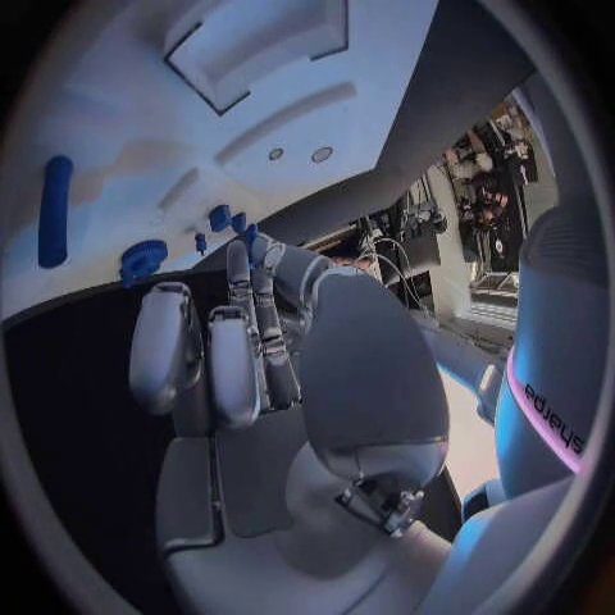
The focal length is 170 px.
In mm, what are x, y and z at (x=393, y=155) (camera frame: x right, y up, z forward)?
(138, 184, 202)

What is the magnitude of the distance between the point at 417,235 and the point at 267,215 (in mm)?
1455

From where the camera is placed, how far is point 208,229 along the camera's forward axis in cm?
20.2

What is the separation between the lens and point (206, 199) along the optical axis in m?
0.14

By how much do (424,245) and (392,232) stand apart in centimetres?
85.7

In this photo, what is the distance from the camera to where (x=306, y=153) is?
141mm

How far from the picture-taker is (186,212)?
0.472ft

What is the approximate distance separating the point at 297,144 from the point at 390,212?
26.05 inches

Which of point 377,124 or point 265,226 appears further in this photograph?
point 265,226

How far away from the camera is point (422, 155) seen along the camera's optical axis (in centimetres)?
21.1

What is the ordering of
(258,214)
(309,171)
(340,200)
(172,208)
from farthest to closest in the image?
(340,200), (258,214), (309,171), (172,208)

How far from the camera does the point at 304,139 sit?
12.1 centimetres

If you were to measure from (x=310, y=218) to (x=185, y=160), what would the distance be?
33.0 cm

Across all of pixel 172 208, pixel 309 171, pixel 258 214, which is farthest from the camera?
pixel 258 214

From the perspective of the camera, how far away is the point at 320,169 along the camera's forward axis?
0.18 m

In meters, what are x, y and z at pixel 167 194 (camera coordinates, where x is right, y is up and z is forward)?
(-0.114, 0.076, 0.106)

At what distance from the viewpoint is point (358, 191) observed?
316 millimetres

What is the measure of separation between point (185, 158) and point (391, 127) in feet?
0.66

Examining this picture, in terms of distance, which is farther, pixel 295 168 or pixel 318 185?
pixel 318 185

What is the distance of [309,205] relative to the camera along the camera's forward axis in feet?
1.00

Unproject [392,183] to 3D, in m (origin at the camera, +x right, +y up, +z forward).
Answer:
(0.206, 0.227, 0.327)

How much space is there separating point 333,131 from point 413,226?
4.870ft

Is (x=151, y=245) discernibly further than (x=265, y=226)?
No
